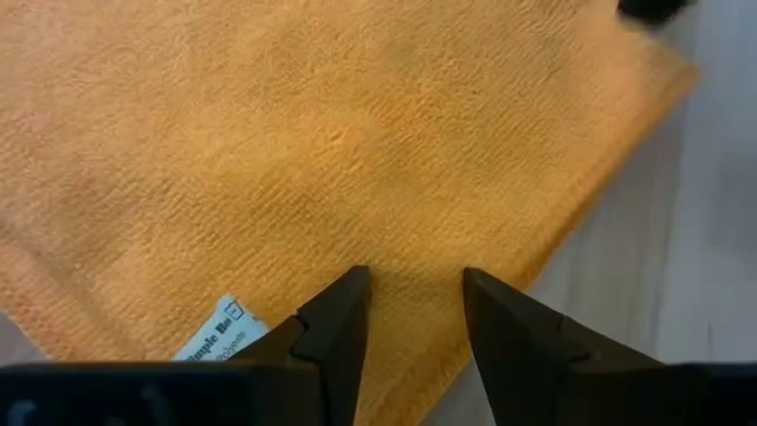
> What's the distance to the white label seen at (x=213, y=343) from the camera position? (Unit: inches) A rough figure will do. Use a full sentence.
From where the picture was taken, the white label seen at (x=213, y=343) is about 4 in away.
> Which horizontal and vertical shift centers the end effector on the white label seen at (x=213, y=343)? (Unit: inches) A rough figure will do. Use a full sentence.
Pointing the fingers straight at the white label seen at (x=213, y=343) calls for a shift of 2 in to the left and 0 in down.
